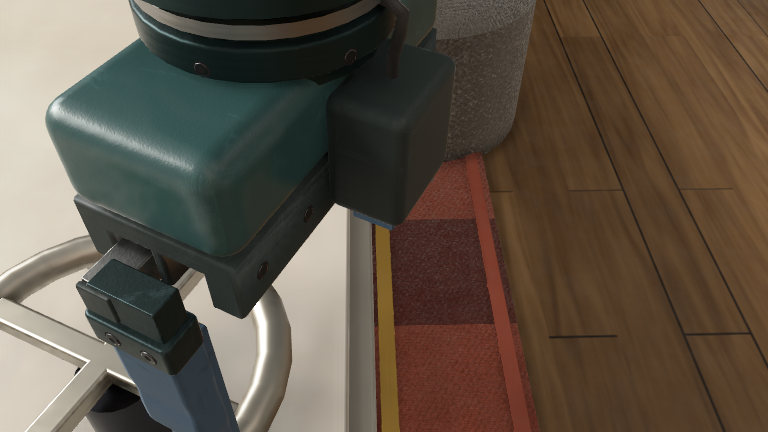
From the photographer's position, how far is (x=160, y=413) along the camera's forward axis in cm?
19.2

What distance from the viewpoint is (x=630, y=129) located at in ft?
5.675

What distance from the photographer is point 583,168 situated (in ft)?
5.310

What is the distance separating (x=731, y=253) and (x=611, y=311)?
33.4 centimetres

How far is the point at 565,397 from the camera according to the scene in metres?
1.181

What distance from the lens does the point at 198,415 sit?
0.183 metres

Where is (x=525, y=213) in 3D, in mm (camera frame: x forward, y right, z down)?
(1507, 319, -6)

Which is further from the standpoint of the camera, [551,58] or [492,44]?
[551,58]

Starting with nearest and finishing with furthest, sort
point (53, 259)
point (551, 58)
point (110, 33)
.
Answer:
point (53, 259), point (110, 33), point (551, 58)

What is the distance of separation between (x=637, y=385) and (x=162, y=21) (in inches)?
48.15

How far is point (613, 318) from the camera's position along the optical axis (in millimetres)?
1304

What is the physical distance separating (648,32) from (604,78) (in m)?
0.325

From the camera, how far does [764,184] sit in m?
1.586

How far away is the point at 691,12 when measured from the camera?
2172 mm

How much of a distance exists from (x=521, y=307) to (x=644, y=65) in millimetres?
1006

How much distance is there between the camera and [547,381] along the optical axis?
120.3 cm

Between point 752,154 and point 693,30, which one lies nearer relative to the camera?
point 752,154

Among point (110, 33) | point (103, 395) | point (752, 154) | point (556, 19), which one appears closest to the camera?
point (103, 395)

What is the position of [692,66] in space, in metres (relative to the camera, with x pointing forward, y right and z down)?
(1.945, 0.898, -0.435)

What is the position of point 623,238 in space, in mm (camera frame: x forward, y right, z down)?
(1456, 522, 49)

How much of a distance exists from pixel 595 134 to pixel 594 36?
49.8 centimetres

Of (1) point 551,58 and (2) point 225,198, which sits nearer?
(2) point 225,198

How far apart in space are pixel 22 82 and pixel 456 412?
2.799 feet
